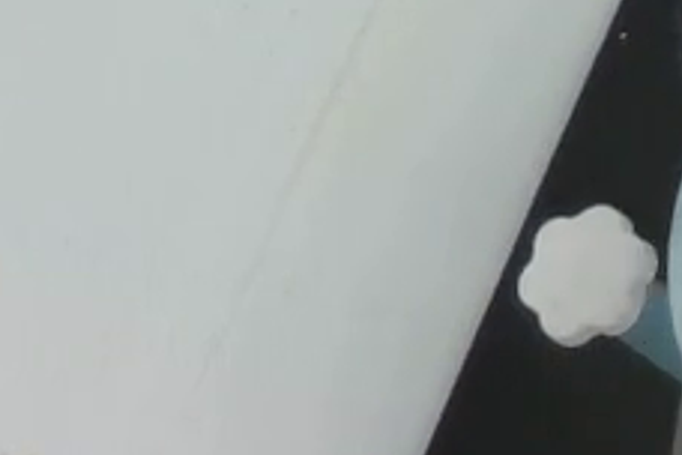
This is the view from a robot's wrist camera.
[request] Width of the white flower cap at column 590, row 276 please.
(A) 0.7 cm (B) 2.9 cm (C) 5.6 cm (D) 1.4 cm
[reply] B
